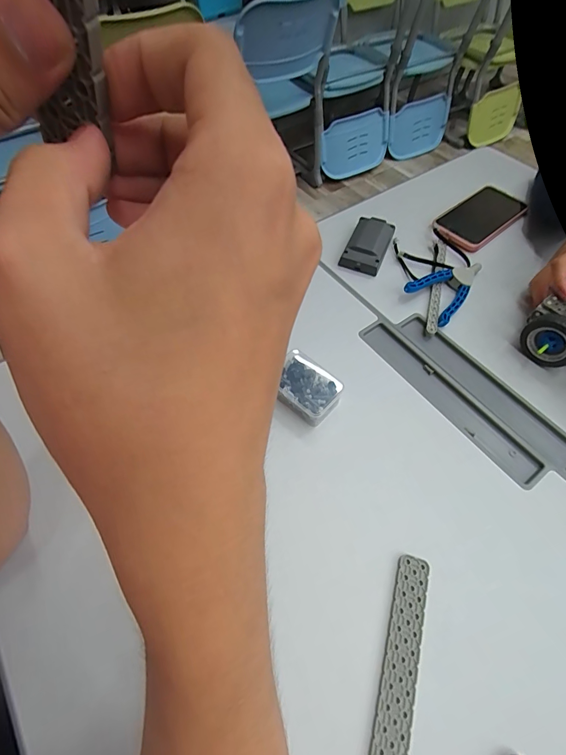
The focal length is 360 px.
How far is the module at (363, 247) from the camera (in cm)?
53.9
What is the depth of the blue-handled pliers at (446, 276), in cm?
48.7
